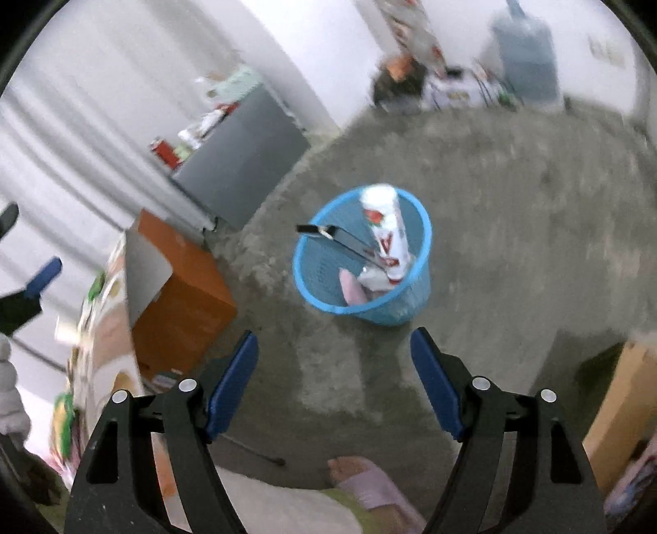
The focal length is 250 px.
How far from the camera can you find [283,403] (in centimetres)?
52.7

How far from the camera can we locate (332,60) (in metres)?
0.898

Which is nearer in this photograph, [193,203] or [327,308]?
[327,308]

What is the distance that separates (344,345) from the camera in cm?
54.7

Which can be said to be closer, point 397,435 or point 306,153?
point 397,435

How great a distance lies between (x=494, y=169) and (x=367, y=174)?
1.407ft

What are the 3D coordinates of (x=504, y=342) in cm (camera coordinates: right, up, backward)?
(32.5, -13.5, -40.2)

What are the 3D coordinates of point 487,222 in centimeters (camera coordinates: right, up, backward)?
(37.3, 12.4, -54.4)

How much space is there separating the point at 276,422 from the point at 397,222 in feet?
1.631

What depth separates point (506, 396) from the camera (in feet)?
0.216

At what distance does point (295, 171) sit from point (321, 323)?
76.0 cm

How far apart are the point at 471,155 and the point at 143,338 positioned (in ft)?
3.670

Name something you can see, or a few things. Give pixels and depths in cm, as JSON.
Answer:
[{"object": "carton", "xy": [386, 229], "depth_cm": 41.6}]

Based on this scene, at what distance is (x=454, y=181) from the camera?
2.135ft

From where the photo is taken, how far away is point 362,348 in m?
0.525

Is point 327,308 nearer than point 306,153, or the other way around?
point 327,308

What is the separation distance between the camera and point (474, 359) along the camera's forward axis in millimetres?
415

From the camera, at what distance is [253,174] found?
98.6cm
